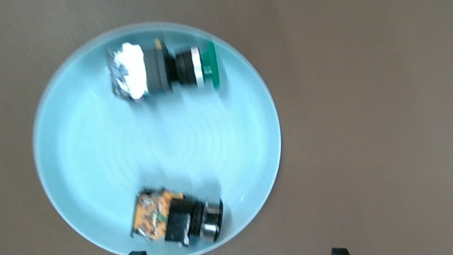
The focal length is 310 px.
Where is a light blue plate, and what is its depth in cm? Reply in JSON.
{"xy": [205, 142], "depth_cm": 26.9}
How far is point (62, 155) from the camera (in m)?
0.24
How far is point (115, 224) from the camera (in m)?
0.25
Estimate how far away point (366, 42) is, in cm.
29.4
